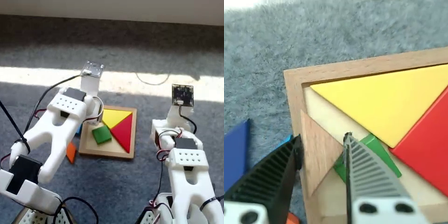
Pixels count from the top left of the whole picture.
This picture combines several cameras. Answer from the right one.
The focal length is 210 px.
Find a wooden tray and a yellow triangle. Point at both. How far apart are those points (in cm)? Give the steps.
Wooden tray: at (294, 93), depth ~ 13.6 cm
Yellow triangle: at (387, 100), depth ~ 13.4 cm
Gap in the image plane ~ 6.0 cm
Depth gap = 13.6 - 13.4 = 0.2 cm
Distance = sqrt(gap in the image plane**2 + depth gap**2) = sqrt(6.0**2 + 0.2**2) = 6.0 cm
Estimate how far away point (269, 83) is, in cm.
14.3
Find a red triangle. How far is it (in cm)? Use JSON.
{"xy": [435, 140], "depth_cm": 13.9}
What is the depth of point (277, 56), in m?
0.140
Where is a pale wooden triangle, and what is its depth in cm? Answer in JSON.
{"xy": [317, 164], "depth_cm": 12.4}
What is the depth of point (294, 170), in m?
0.117
